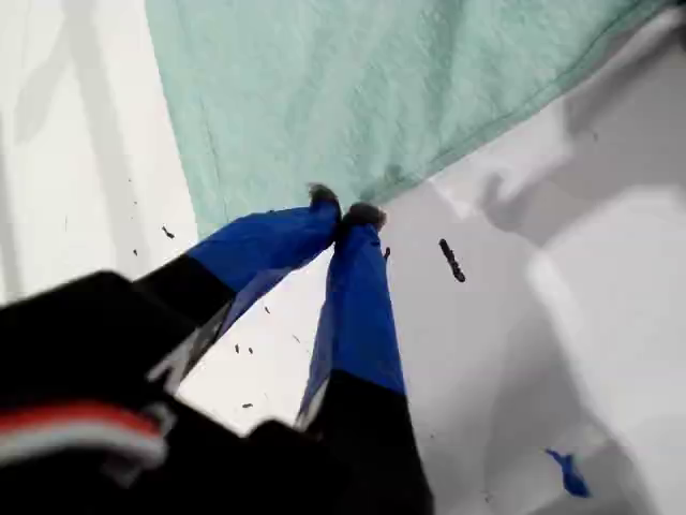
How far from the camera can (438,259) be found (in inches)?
7.00

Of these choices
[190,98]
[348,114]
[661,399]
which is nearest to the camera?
[661,399]

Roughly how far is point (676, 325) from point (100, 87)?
0.298 m

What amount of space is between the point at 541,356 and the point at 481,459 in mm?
42

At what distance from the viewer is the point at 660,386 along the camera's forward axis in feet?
0.464

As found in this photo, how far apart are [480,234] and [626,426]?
68mm

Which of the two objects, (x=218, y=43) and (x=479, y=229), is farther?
(x=218, y=43)

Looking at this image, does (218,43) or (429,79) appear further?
(218,43)

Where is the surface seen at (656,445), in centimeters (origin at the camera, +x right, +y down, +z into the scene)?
(8.5, 5.1, 14.3)

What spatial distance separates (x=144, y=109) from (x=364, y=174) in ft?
0.484

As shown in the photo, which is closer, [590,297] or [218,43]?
[590,297]

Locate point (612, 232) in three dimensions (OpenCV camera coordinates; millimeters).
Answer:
(75, -7, 146)

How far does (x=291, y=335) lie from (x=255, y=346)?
2.4 cm

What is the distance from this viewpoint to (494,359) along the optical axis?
169 millimetres

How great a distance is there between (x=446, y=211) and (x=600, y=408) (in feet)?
0.242

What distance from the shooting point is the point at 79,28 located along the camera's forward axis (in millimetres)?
309

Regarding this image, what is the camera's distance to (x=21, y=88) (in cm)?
35.6

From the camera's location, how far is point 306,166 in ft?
0.694

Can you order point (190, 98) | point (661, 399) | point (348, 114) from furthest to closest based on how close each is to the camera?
point (190, 98), point (348, 114), point (661, 399)

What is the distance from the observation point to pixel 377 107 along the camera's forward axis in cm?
18.8

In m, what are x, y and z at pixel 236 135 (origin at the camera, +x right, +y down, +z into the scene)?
(-0.046, -0.055, 0.237)

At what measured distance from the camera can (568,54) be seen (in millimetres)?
148

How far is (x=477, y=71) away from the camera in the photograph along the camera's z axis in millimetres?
164
